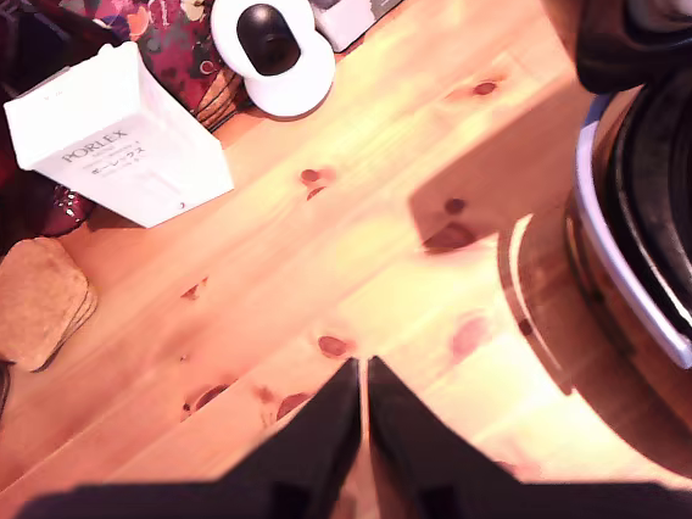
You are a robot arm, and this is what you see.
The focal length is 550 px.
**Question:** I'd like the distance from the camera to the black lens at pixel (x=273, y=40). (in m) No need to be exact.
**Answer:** 0.40m

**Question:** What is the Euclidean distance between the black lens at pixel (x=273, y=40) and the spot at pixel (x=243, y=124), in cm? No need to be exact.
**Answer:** 8cm

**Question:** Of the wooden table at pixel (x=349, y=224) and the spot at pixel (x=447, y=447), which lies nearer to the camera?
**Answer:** The spot at pixel (x=447, y=447)

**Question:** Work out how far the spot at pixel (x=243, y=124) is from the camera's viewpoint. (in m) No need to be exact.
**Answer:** 0.46m

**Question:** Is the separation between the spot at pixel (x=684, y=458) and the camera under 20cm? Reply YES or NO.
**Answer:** NO

